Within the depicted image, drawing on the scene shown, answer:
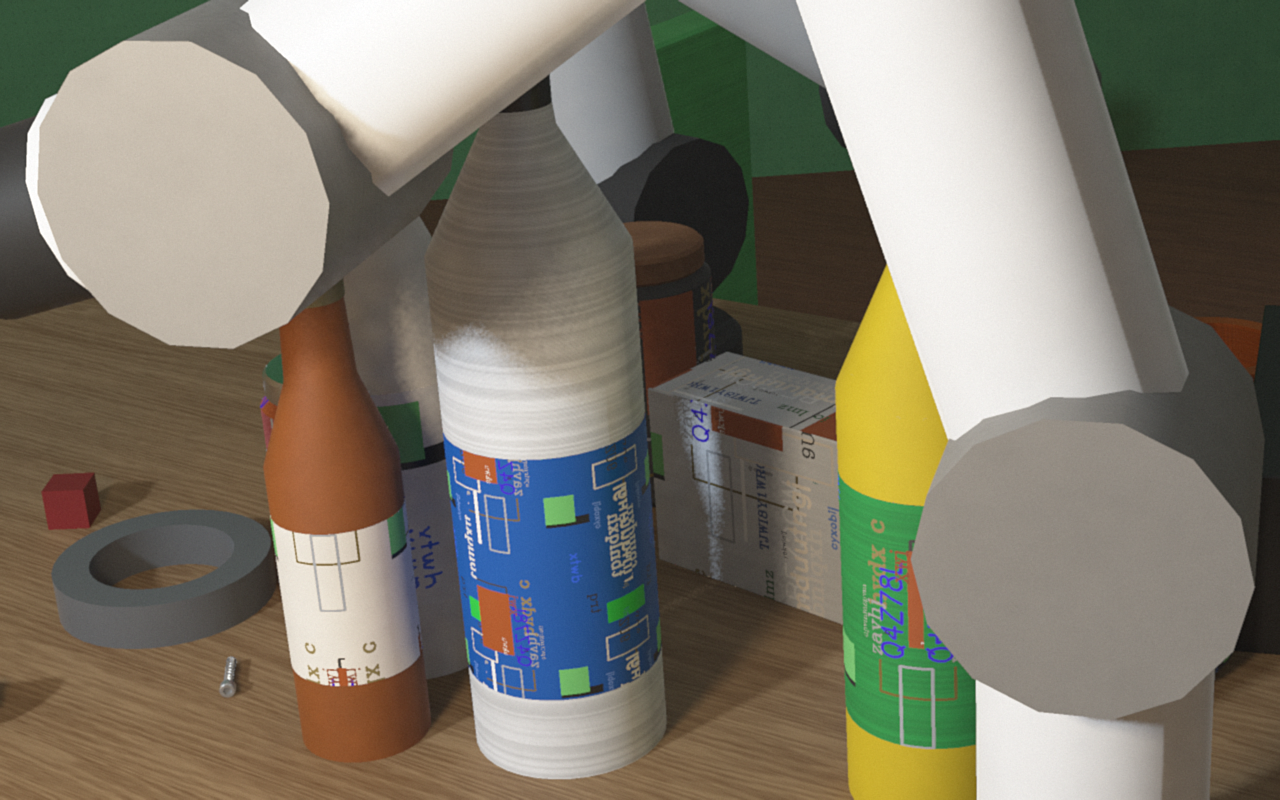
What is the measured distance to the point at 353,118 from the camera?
27.63 inches

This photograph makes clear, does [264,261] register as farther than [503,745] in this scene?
No

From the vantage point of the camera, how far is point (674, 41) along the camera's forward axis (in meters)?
2.20

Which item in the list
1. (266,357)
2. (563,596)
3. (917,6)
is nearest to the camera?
(917,6)

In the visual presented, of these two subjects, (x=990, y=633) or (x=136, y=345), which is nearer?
(x=990, y=633)

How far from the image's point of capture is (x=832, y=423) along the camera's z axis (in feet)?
3.41

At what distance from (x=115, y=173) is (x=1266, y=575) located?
0.56 m

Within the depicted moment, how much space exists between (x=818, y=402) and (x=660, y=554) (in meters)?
0.13

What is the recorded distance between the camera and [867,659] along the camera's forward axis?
2.863 feet

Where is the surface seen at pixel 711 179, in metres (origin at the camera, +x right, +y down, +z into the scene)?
(0.044, -0.134, 1.298)

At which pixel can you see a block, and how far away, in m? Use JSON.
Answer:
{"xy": [71, 501], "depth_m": 1.216}

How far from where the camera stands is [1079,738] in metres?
0.72

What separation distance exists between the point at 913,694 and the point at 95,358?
80.3cm

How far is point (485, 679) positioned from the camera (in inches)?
37.11

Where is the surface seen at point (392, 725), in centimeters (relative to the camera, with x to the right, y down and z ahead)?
(-11.2, 14.8, 96.6)

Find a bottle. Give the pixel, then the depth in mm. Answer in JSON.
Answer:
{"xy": [343, 549], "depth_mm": 927}

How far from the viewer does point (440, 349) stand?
2.926 feet

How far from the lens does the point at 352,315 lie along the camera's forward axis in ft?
3.16

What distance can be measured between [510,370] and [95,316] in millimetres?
779
